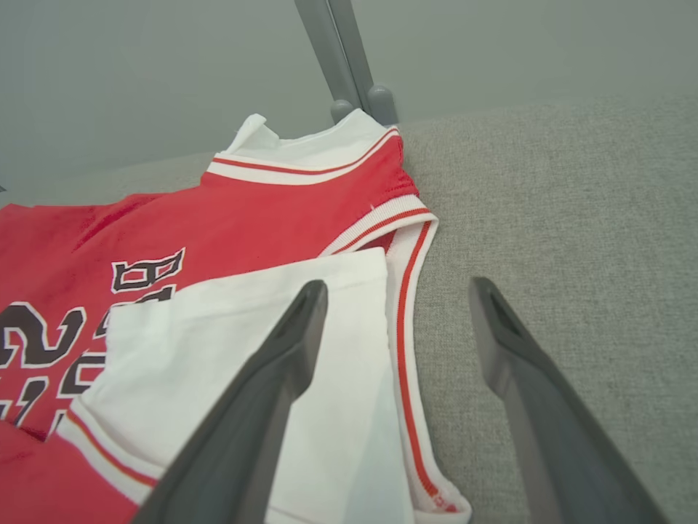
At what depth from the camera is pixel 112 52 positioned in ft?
1.827

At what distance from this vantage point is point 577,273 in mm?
148

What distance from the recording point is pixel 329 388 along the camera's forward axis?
0.148m

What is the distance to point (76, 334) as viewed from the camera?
0.212m

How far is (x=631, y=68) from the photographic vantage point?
0.430 meters

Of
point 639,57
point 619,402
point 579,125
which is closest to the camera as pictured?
point 619,402

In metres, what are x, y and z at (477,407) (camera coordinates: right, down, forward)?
(0.048, 0.054, 0.131)

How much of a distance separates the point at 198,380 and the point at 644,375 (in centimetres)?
18.2

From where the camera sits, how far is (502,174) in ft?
0.630

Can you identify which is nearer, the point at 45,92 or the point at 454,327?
the point at 454,327

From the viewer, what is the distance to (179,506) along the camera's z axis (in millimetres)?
53

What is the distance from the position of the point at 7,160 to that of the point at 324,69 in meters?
0.772

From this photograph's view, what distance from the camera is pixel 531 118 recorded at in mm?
212

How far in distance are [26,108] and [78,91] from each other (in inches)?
5.75

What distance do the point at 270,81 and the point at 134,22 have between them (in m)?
0.195

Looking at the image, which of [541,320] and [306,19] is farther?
[306,19]

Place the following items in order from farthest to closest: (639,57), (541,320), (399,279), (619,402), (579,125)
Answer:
1. (639,57)
2. (579,125)
3. (399,279)
4. (541,320)
5. (619,402)

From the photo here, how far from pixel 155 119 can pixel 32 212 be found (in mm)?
420

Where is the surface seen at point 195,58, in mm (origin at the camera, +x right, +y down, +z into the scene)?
(-224, -298, 540)

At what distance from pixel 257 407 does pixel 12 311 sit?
26.1cm

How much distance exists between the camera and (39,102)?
66.3 cm

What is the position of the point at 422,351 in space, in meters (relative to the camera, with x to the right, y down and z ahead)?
(0.031, 0.037, 0.148)
